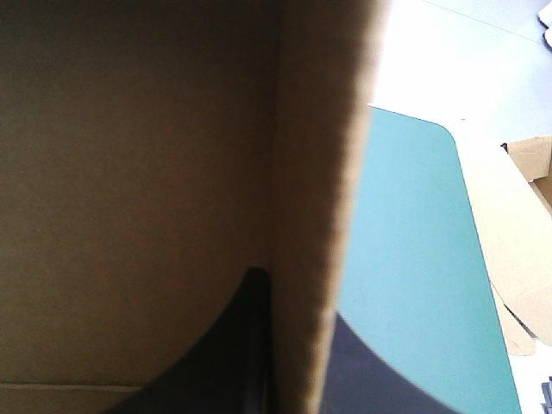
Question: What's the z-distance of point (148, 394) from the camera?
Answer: The camera is 6.3 centimeters from point (148, 394).

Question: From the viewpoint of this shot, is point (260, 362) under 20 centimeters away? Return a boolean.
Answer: True

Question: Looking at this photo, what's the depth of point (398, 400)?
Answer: Estimated at 6.3 centimeters.

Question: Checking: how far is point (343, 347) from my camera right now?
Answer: Approximately 7.9 centimeters.

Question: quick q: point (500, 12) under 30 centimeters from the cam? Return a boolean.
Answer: False

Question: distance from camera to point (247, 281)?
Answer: About 10.8 centimeters.

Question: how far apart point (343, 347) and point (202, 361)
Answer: About 2.6 centimeters apart.

